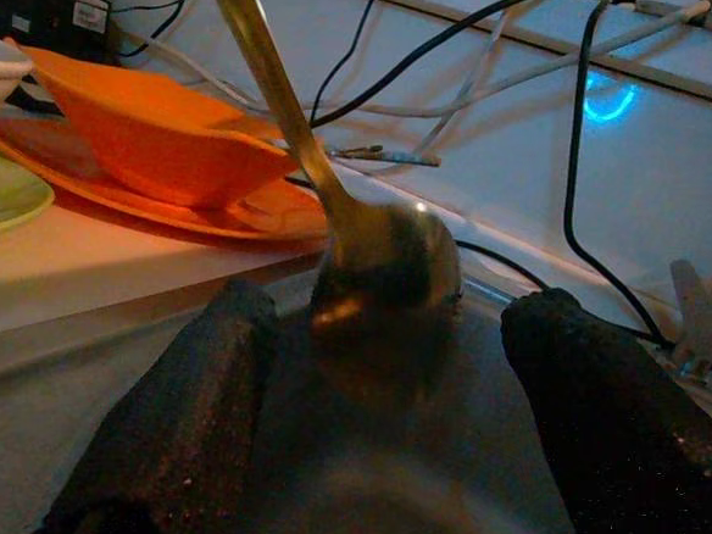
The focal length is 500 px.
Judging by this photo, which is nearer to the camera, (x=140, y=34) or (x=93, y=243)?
(x=93, y=243)

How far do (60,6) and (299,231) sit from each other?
0.42 meters

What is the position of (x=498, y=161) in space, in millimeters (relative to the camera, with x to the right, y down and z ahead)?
(127, -95, 432)

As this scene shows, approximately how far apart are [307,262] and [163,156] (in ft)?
0.33

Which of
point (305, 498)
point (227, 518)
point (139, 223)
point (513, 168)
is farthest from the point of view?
point (513, 168)

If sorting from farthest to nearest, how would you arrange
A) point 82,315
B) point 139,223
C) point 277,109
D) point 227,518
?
1. point 139,223
2. point 82,315
3. point 277,109
4. point 227,518

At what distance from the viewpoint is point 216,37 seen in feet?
1.75

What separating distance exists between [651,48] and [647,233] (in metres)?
0.14

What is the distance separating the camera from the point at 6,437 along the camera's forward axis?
0.12 m

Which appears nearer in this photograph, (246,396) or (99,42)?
(246,396)

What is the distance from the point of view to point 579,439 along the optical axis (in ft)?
0.25

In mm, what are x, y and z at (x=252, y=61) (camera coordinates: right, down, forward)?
(-19, -38, 90)

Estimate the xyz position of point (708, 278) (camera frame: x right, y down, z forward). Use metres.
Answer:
(0.276, 0.009, 0.373)

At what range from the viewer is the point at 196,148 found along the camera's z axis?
0.25 m

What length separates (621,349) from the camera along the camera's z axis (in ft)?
0.24

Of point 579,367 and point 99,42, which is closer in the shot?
point 579,367

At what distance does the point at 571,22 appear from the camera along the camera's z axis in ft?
1.22

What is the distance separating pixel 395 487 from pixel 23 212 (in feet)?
0.99

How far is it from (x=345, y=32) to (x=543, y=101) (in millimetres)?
195

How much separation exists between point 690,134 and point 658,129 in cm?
2.2

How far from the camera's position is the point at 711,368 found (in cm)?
37.0

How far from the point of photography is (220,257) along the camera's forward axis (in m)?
0.26

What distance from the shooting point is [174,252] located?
24.8 cm
